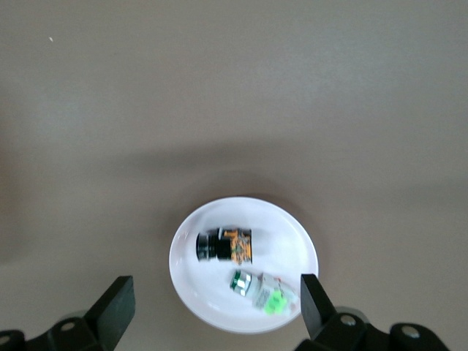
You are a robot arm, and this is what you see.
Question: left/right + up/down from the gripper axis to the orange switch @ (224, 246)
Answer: 0.1 cm left; 4.1 cm down.

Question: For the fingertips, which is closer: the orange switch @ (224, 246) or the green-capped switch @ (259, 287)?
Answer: The orange switch.

